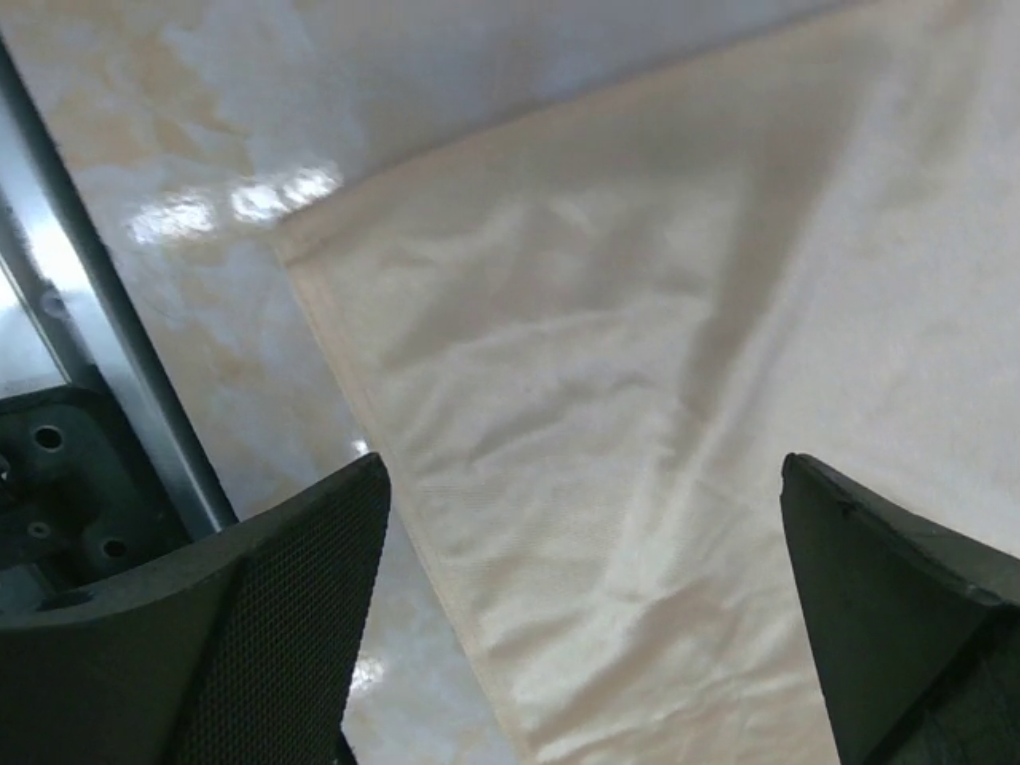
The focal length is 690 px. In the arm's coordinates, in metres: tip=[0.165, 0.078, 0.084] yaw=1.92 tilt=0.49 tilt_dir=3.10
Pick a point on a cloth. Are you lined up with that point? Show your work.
Cloth: at (863, 246)
Spot straight below the gripper: (538, 350)
Gap right in the picture ~ 0.105 m
Gap up in the picture ~ 0.030 m
Picture right, in the arm's axes = (cos(yaw), sin(yaw)) = (cos(1.92), sin(1.92)) = (-0.342, 0.940)
Picture up, in the arm's axes = (-sin(yaw), cos(yaw)) = (-0.940, -0.342)
Move = gap right * picture right + gap up * picture up = 0.105 * (-0.342, 0.940) + 0.030 * (-0.940, -0.342) = (-0.064, 0.088) m
Target = tip + move = (0.165, 0.078) + (-0.064, 0.088) = (0.101, 0.166) m
Distance to move = sqrt((-0.064)**2 + 0.088**2) = 0.109 m
Lined up (within 0.02 m)? 0.109 >= 0.02, so no
